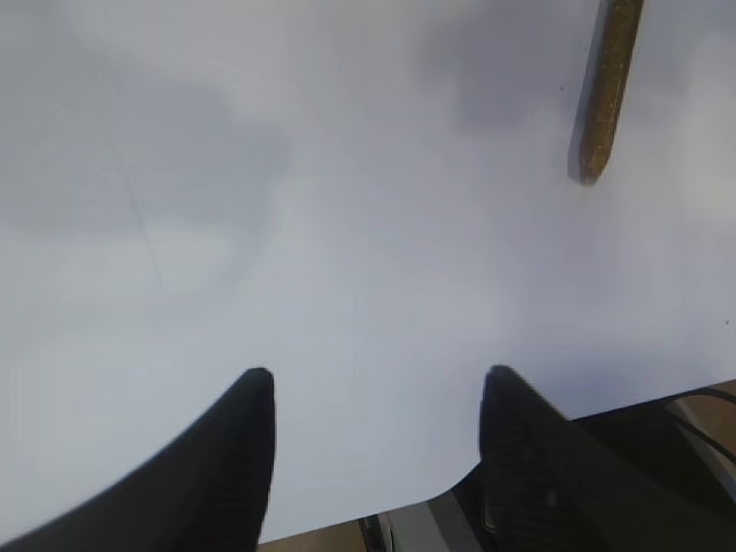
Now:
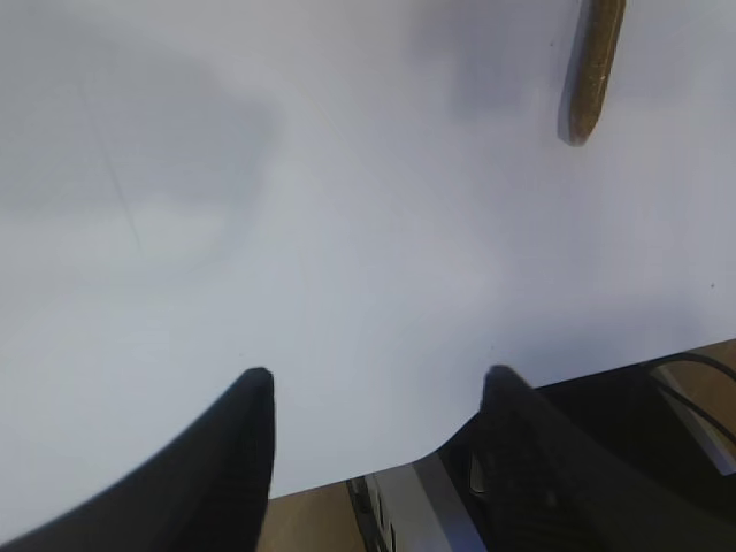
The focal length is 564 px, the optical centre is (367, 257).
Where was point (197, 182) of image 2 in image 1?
[213, 221]
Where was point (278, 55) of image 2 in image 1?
[294, 99]
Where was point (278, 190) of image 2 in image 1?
[292, 228]
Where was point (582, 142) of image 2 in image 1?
[592, 182]
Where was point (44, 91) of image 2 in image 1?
[67, 134]
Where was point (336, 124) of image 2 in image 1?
[349, 165]
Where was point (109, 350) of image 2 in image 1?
[124, 386]
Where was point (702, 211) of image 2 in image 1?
[714, 248]
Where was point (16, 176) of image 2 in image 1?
[38, 216]
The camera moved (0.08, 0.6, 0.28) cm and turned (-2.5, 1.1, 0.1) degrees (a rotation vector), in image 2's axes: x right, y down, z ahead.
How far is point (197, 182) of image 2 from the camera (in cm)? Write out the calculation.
Same point in image 1: (213, 221)
Lens distortion: small
With the camera's turn undone = (213, 221) rotated by (2.5, -1.1, -0.1) degrees = (201, 196)
Disparity in y = 196 − 182 = 14 px
Pixels from centre = 196 − 257 = -61 px
Depth = (focal length × move down − pixels from centre × move ahead) / disparity = (564 × 0.6 − (-61) × 0.28) / 14 = (338.4 − (-17.08)) / 14 = 355.48 / 14 = 25.4 cm
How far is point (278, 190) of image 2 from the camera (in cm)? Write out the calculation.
Same point in image 1: (292, 228)
Lens distortion: small
With the camera's turn undone = (292, 228) rotated by (2.5, -1.1, -0.1) degrees = (281, 203)
Disparity in y = 203 − 190 = 13 px
Pixels from centre = 203 − 257 = -54 px
Depth = (focal length × move down − pixels from centre × move ahead) / disparity = (564 × 0.6 − (-54) × 0.28) / 13 = (338.4 − (-15.12)) / 13 = 353.52 / 13 = 27.2 cm
